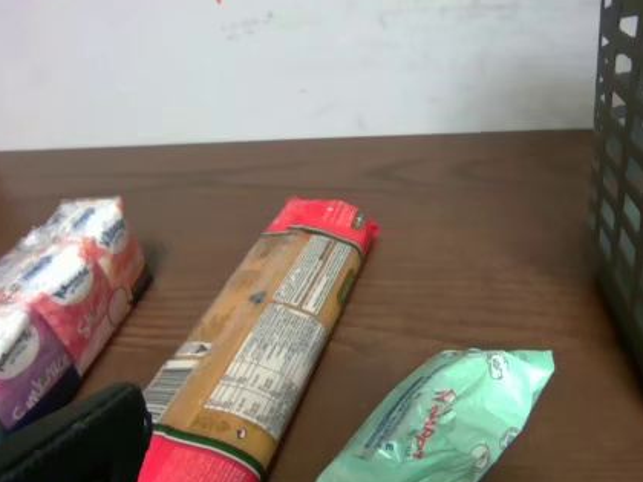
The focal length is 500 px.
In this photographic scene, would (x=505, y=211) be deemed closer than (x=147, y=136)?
Yes

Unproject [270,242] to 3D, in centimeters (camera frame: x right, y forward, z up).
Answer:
(-3.8, 39.2, -0.1)

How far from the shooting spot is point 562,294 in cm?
34.3

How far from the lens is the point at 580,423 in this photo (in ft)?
0.85

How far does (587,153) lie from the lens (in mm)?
509

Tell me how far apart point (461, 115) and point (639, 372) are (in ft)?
1.24

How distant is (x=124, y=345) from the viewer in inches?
14.36

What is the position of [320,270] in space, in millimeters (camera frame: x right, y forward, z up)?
(1, 356, -21)

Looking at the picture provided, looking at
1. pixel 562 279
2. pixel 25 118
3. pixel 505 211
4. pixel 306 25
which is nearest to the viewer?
pixel 562 279

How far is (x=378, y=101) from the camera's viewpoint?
585 millimetres

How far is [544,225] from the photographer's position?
0.41 metres

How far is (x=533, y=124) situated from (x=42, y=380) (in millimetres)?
538

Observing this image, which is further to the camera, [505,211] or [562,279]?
[505,211]

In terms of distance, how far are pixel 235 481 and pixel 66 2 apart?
558mm

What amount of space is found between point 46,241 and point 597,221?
0.37 metres

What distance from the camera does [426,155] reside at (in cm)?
55.2

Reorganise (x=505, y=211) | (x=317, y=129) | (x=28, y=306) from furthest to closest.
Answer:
(x=317, y=129), (x=505, y=211), (x=28, y=306)

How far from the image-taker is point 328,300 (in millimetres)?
338

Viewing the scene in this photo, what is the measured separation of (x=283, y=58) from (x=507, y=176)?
0.936 ft

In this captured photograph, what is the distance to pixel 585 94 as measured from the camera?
54.0cm

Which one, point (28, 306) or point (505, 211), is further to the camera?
point (505, 211)

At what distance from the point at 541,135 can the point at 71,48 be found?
0.56 metres

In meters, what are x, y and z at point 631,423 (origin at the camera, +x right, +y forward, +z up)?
(0.171, 0.254, -0.101)
